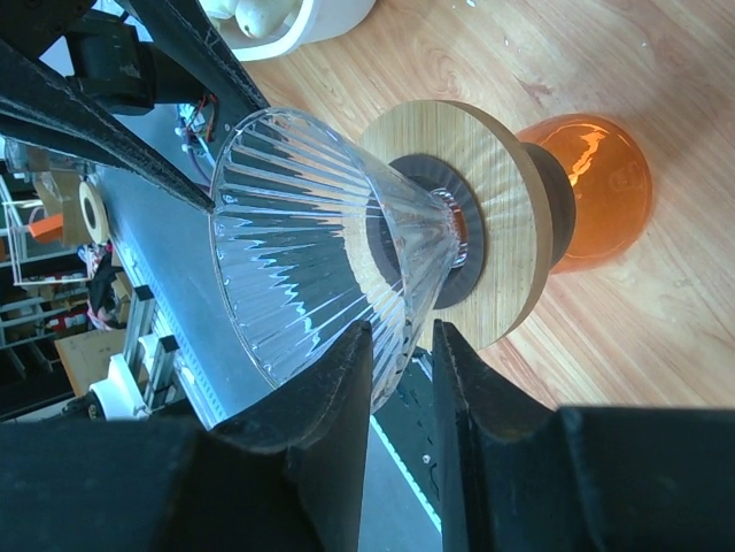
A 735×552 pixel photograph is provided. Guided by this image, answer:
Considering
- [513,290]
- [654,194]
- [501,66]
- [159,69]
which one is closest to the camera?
[513,290]

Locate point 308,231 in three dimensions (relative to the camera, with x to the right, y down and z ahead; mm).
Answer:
(-22, -17, 188)

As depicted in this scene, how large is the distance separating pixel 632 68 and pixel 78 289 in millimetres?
5003

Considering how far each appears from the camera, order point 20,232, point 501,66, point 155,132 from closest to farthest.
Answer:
point 501,66 < point 155,132 < point 20,232

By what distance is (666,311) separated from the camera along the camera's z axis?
0.26m

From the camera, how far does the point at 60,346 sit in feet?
12.28

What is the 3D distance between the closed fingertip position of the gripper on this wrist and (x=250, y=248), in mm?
66

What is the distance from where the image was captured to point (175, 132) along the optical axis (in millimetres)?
667

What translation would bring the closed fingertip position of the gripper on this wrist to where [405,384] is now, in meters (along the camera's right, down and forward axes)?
(0.030, 0.081, 0.294)

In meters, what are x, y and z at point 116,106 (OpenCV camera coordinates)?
(-0.246, -0.167, 0.499)

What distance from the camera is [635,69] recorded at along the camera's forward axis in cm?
24.5

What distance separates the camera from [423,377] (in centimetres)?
42.5

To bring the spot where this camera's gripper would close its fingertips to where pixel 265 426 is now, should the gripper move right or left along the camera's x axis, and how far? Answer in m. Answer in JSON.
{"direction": "left", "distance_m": 0.020}

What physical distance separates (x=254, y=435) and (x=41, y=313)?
5290 mm

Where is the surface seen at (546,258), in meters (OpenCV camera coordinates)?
(0.061, -0.006, 0.163)

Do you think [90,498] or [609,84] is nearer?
[90,498]

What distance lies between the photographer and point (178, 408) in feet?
3.41

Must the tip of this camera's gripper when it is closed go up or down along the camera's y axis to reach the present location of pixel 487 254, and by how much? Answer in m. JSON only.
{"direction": "up", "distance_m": 0.025}

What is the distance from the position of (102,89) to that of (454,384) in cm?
50.2

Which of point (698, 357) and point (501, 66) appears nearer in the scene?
point (698, 357)

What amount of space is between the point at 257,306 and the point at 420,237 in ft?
0.24

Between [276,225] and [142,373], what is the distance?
977 mm

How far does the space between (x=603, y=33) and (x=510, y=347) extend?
0.681 feet

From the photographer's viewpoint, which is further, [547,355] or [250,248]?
[547,355]

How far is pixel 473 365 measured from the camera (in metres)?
0.10

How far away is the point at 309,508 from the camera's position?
0.214 ft

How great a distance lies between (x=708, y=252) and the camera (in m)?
0.24
